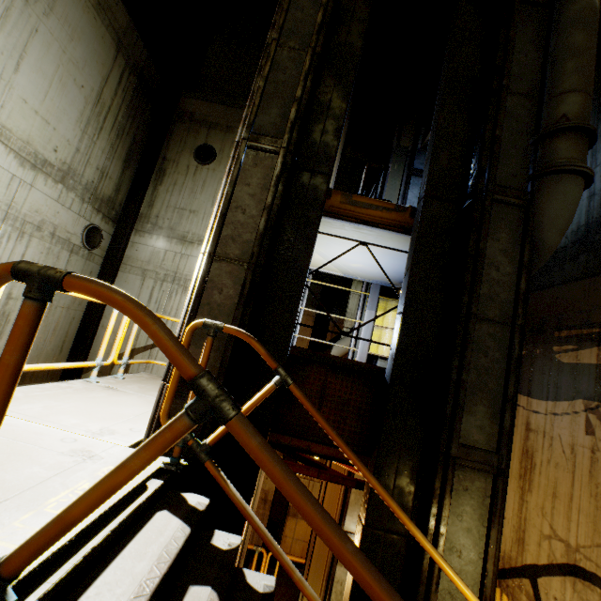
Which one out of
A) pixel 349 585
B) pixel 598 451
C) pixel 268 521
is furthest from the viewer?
pixel 268 521

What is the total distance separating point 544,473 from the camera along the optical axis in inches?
197

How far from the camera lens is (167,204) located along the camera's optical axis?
1074cm

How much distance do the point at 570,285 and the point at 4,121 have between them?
38.2 feet

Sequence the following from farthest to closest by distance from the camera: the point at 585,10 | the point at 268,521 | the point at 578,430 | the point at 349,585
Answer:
the point at 268,521, the point at 578,430, the point at 585,10, the point at 349,585

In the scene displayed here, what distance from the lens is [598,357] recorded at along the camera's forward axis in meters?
4.56

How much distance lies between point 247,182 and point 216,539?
3673mm

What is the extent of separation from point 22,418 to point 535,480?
24.1 feet

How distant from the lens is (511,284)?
11.3 feet

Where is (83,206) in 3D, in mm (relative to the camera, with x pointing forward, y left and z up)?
(8828, 6387, 2773)

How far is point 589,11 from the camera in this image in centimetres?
371

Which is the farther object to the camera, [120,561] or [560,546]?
[560,546]

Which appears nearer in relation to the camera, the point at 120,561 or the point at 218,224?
the point at 120,561

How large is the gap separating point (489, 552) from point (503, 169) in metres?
4.19

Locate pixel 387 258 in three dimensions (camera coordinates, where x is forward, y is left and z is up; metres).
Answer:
(5.54, -1.60, 0.77)

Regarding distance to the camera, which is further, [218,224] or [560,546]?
[560,546]

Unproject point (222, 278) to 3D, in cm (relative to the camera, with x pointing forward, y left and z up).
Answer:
(346, 90, 25)

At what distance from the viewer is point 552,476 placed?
4848mm

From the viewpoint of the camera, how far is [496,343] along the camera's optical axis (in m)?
3.33

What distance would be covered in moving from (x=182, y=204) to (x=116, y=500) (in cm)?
1037

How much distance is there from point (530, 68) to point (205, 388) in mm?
5536

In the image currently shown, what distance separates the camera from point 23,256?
292 inches

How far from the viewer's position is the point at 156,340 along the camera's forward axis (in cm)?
119
